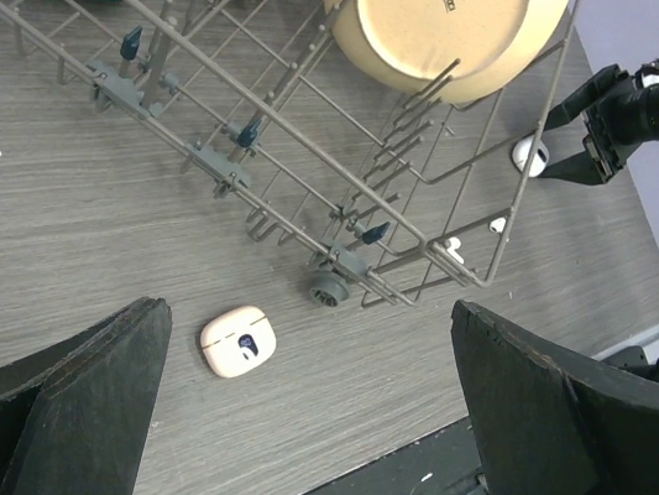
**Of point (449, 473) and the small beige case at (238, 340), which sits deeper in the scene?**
Point (449, 473)

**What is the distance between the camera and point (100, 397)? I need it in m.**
0.100 meters

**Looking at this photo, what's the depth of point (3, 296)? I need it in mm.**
301 millimeters

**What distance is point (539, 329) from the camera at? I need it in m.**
0.546 meters

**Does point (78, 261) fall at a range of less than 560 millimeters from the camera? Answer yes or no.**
Yes

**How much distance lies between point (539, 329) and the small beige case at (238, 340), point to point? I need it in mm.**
363 millimeters

